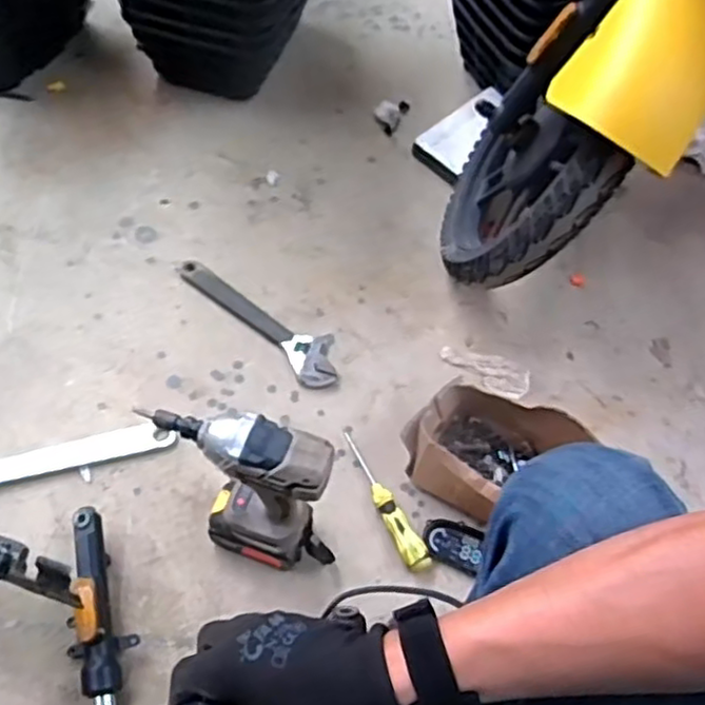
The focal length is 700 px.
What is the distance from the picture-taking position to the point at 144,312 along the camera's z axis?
3.308 feet

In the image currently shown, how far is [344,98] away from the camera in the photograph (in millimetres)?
1301

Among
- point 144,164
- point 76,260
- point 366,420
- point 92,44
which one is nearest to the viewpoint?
point 366,420

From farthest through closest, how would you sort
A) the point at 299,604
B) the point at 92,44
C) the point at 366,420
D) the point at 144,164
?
1. the point at 92,44
2. the point at 144,164
3. the point at 366,420
4. the point at 299,604

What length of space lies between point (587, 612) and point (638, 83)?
0.642 meters

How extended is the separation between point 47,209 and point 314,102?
489 mm

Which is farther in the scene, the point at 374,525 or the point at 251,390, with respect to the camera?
the point at 251,390

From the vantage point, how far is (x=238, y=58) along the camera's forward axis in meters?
1.220

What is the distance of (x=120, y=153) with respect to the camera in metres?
1.211

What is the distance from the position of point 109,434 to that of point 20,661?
12.01 inches

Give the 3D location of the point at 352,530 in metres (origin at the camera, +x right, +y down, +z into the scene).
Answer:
(-0.002, 0.226, 0.856)

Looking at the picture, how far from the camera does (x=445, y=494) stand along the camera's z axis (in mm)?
863

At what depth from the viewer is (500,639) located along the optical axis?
0.330 meters

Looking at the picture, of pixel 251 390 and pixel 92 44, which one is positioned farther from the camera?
pixel 92 44

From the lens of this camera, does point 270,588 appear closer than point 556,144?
Yes

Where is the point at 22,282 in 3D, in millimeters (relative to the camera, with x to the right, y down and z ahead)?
(-483, -96, 1017)

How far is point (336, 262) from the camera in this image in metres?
1.103

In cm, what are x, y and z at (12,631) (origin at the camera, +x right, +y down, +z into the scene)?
(-38.6, 31.4, 72.2)

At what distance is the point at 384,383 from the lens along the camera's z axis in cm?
98.9

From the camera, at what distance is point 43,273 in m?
1.036

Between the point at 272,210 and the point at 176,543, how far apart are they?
1.844 feet

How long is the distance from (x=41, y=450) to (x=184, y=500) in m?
0.202

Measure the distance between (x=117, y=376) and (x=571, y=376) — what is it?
0.629 meters
